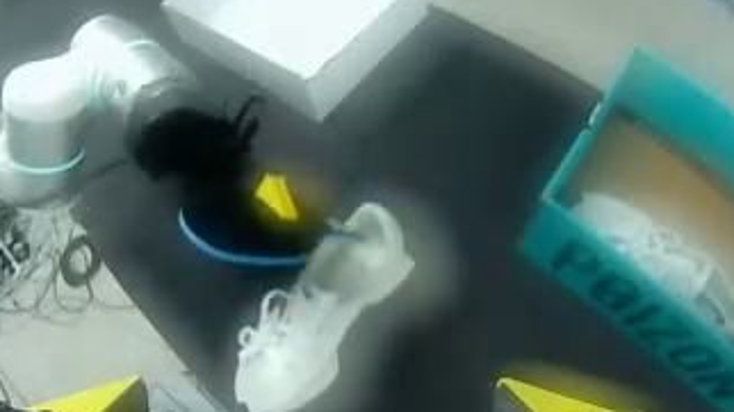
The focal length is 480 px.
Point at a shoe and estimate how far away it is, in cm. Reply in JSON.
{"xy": [359, 265], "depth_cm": 56.9}
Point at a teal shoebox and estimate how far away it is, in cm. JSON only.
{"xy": [664, 149], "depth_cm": 59.1}
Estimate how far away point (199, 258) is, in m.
0.68
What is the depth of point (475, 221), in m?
0.62
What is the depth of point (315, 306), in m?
0.49
